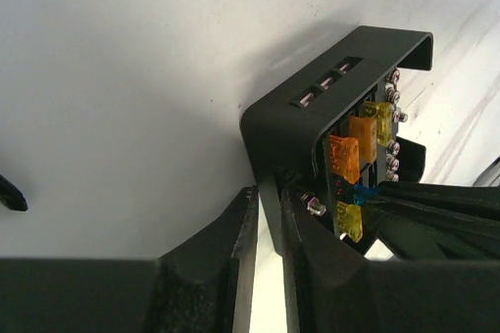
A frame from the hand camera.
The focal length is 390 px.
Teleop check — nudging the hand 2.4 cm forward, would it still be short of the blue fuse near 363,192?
No.

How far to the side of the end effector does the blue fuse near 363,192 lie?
Right: 4.8 cm.

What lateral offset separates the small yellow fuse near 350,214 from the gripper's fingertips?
Right: 4.0 cm.

